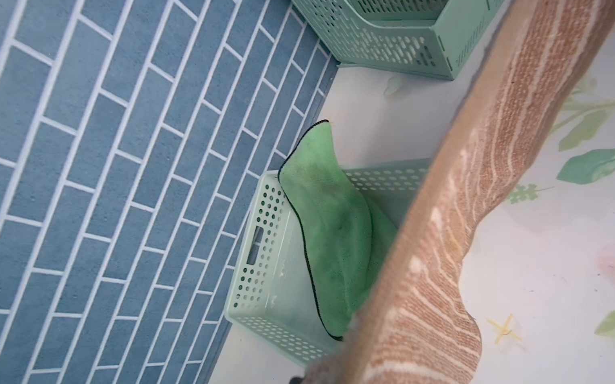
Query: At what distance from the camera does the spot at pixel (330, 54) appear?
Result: 575 mm
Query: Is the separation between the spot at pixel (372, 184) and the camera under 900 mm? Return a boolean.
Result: true
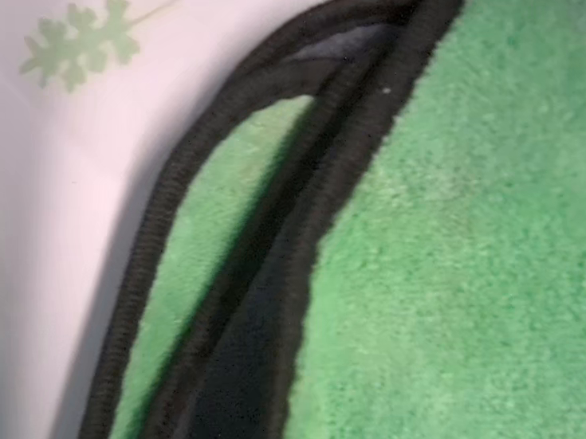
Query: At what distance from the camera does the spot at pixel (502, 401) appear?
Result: 123 mm
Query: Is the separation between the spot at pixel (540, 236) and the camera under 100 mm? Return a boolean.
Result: false
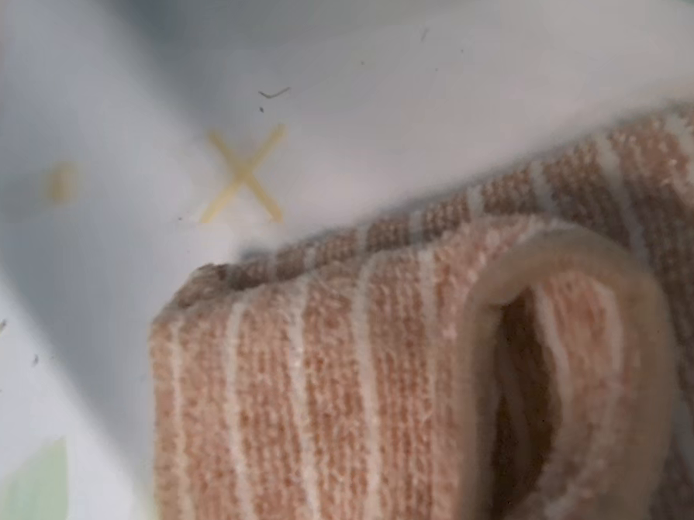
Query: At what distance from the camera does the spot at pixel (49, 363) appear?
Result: 170 mm
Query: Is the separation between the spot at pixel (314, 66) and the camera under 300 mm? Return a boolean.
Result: true
